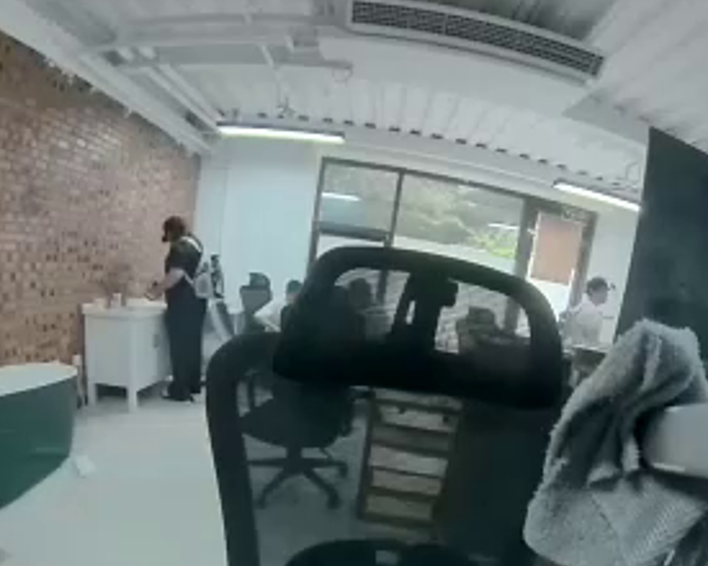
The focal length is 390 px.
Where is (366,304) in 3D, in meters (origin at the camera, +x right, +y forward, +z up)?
(0.014, 0.427, -0.023)

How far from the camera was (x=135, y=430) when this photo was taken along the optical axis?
2.421 meters

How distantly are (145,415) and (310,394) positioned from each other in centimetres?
287.0

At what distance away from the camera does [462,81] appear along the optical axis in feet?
7.668

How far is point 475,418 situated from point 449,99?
130.86 inches

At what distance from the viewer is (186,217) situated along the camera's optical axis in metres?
4.355

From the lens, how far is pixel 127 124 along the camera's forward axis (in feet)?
10.213

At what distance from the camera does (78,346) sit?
2.725 m

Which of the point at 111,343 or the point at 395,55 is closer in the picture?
the point at 395,55

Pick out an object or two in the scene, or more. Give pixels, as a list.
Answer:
- cloth (614,466)

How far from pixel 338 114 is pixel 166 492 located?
3.627 metres

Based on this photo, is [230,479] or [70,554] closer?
[230,479]

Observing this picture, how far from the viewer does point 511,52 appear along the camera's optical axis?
191.4 cm

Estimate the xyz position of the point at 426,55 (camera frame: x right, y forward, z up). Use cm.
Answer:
(36.9, 213.1, 130.1)

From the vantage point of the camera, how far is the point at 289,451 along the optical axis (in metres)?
0.445

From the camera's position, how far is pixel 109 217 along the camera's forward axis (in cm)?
304.8

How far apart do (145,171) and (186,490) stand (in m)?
2.874

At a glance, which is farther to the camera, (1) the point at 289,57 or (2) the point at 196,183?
(2) the point at 196,183
